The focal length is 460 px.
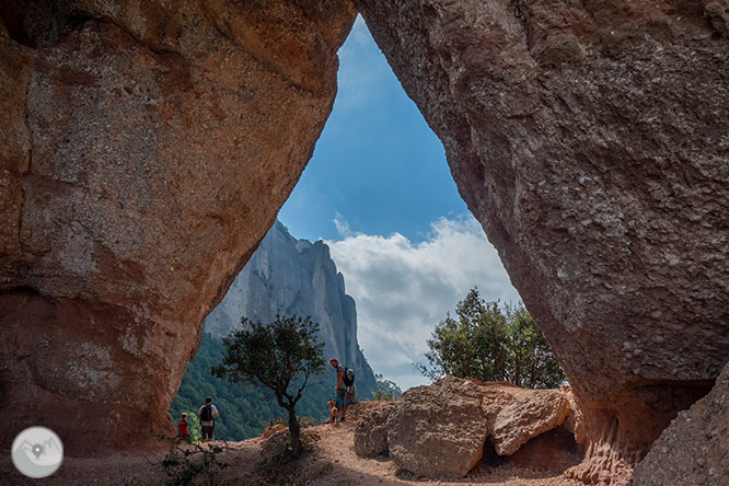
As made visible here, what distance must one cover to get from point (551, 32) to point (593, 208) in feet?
7.39

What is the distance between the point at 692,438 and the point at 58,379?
10250mm

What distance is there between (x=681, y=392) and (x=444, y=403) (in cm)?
504

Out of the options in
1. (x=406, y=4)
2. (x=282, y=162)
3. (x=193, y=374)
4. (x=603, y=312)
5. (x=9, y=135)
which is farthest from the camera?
(x=193, y=374)

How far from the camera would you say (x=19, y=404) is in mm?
8641

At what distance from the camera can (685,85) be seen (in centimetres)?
496

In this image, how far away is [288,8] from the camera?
11227 mm

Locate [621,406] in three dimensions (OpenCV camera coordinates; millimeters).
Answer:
(3219, 2052, 5738)

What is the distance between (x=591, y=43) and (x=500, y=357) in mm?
16314

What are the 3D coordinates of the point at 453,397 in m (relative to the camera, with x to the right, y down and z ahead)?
(1.90, 3.29, 9.73)

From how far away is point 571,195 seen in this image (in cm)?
546

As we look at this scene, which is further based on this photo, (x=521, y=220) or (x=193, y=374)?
(x=193, y=374)

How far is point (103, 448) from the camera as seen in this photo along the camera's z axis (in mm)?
8961

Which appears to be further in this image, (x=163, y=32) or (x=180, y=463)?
(x=163, y=32)

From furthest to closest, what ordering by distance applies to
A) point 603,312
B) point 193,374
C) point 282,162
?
point 193,374 > point 282,162 > point 603,312

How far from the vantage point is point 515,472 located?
8.37 m

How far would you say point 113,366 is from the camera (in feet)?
31.3

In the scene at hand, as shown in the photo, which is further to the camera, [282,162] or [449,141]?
[282,162]

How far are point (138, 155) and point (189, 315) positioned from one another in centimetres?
389

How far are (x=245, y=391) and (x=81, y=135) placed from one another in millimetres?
42038

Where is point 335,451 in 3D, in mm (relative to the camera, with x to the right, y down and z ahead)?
(-663, 4763, 10453)

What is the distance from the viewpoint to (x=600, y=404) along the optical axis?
5.98m

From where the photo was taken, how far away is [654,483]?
4090mm
